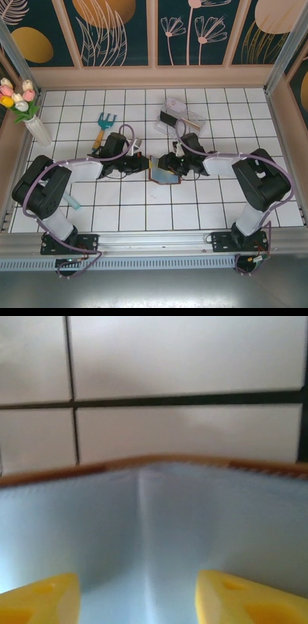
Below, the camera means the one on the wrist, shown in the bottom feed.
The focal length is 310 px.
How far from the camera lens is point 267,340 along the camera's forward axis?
0.260ft

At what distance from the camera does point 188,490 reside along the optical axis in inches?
3.69

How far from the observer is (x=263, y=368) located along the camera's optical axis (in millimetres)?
81

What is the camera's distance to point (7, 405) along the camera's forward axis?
7.39 inches

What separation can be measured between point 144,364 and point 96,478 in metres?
0.044

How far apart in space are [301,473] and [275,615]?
3.5 centimetres

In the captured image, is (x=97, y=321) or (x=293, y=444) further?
(x=97, y=321)

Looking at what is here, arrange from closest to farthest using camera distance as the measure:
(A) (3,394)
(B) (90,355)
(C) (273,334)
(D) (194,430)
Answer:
1. (C) (273,334)
2. (D) (194,430)
3. (B) (90,355)
4. (A) (3,394)

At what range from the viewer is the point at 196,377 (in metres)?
0.095

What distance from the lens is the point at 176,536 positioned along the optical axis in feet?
0.329

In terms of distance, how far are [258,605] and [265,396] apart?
0.169ft

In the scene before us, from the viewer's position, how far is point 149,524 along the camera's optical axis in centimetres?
10.6

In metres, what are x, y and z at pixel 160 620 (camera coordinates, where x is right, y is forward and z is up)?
(0.002, 0.111, -0.055)

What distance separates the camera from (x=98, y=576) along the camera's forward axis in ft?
0.335

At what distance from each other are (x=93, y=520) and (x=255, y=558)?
0.050 meters

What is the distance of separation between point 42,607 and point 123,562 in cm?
4.2

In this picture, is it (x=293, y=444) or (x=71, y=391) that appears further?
(x=71, y=391)

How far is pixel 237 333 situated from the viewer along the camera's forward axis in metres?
0.084

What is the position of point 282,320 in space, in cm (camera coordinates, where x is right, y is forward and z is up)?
(3.1, 7.6, 3.6)

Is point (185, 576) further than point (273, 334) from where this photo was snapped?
Yes

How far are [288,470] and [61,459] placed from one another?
0.111m

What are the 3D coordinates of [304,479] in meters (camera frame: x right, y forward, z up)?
(0.037, 0.077, -0.002)

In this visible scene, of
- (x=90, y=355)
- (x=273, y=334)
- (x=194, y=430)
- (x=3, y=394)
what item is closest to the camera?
(x=273, y=334)
